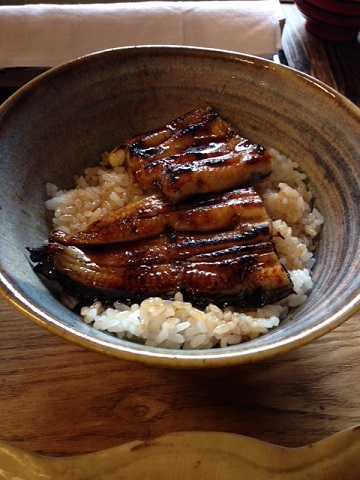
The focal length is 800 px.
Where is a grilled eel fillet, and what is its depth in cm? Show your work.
Pixel: (172, 254)
Opposite edges: (32, 258), (274, 250)
Size in pixels = √((274 − 32)² + (258 − 250)²) = 242 px
Real size ≈ 11.7 cm
Depth = focal length × real size ÷ size in pixels = 800 × 11.7 ÷ 242 = 38.7 cm
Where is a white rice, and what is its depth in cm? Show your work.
Pixel: (180, 312)
Opposite edges: (54, 226), (314, 262)
Size in pixels = √((314 − 54)² + (262 − 226)²) = 262 px
Real size ≈ 13.3 cm
Depth = focal length × real size ÷ size in pixels = 800 × 13.3 ÷ 262 = 40.6 cm
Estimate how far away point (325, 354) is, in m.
0.390
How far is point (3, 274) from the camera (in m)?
0.348
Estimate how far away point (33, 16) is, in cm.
51.7
